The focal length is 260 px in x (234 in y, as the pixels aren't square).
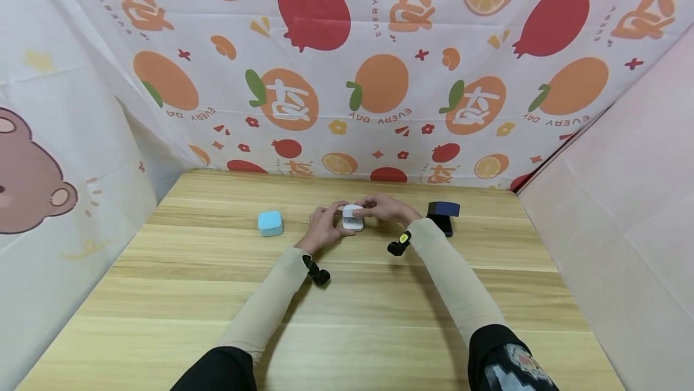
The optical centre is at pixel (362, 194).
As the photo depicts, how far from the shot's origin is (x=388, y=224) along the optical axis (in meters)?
0.672

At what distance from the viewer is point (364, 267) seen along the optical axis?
58.6 cm

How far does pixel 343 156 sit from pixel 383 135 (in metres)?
0.130

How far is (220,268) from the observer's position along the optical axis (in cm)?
53.5

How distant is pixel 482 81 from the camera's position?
53.0cm

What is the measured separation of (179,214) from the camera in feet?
2.100

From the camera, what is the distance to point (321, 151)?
0.677m

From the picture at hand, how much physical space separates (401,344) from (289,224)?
38.2cm

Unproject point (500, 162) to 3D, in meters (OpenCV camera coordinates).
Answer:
(0.400, -0.104, 0.742)

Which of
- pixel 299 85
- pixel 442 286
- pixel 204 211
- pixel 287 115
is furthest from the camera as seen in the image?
pixel 204 211

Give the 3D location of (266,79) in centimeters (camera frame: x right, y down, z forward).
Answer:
(-19.1, -25.1, 50.4)

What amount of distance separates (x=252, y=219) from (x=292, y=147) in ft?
0.751

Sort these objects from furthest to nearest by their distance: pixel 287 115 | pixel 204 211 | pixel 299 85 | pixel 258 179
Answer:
pixel 258 179
pixel 204 211
pixel 287 115
pixel 299 85

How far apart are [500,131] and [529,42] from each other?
0.221 meters

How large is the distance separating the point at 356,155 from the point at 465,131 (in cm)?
28.3

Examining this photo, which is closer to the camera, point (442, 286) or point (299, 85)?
point (442, 286)

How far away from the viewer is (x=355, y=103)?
0.552 meters

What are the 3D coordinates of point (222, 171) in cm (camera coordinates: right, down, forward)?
(-40.9, -7.3, 74.4)

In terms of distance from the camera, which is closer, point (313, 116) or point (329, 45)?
point (329, 45)

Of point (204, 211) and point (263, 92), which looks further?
point (204, 211)

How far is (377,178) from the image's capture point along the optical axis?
78.0cm

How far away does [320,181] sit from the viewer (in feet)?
2.541

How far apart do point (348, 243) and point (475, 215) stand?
38.8 centimetres
